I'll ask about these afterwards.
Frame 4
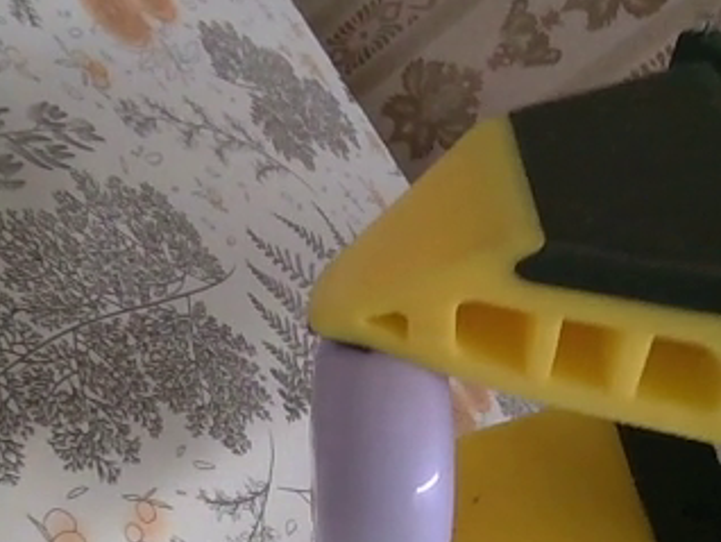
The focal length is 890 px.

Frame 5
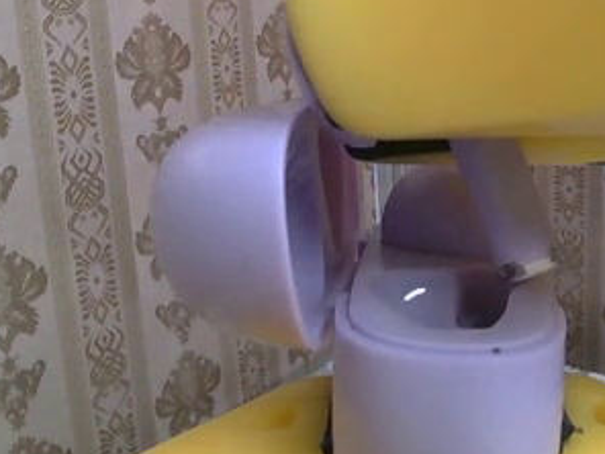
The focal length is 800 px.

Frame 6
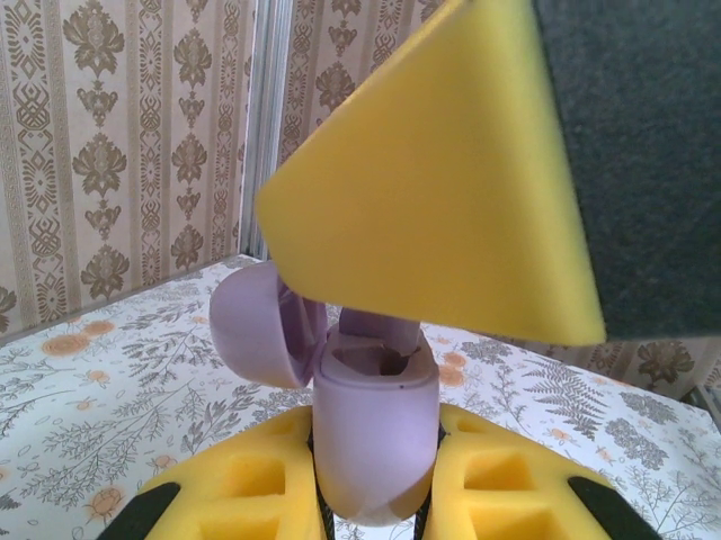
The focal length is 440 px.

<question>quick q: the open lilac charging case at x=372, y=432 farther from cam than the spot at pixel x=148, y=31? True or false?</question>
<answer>False</answer>
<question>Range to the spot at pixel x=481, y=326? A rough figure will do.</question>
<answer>2 inches</answer>
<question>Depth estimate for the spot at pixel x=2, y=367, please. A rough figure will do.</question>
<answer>16 inches</answer>
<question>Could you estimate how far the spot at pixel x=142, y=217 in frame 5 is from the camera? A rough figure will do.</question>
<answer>25 inches</answer>
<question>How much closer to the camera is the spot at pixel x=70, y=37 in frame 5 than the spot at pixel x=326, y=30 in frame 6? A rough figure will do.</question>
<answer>4 inches</answer>
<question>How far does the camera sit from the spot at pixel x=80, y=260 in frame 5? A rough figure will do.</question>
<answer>23 inches</answer>
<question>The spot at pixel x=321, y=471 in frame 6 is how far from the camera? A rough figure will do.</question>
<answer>3 inches</answer>
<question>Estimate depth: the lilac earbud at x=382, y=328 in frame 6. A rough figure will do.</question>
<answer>3 inches</answer>
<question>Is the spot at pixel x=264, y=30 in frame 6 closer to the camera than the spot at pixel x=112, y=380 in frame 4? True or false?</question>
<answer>False</answer>
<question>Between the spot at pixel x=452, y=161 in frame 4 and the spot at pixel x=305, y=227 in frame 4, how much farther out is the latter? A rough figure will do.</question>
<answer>11 inches</answer>
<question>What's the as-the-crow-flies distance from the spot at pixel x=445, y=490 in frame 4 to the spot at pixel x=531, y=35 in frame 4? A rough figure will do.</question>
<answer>20 inches</answer>
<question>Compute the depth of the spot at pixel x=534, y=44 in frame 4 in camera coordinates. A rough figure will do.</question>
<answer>24 inches</answer>
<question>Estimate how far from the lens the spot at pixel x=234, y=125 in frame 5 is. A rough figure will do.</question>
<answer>3 inches</answer>
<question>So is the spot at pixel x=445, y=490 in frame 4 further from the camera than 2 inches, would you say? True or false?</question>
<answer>True</answer>
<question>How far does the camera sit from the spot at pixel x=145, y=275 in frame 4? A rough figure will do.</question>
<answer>11 inches</answer>
